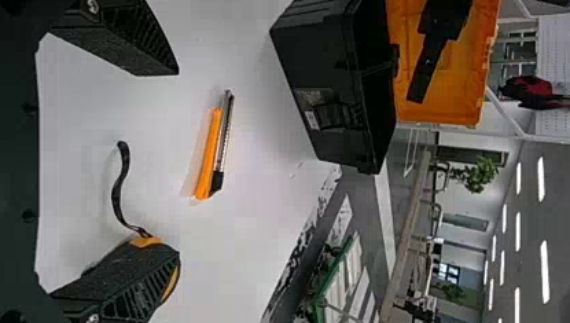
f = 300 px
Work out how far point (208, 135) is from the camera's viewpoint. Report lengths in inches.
16.1

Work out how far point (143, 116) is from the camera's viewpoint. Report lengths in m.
0.326

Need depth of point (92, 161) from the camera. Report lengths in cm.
28.7

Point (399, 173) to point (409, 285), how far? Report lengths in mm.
4160

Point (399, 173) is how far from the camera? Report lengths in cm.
563.8

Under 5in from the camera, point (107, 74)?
no

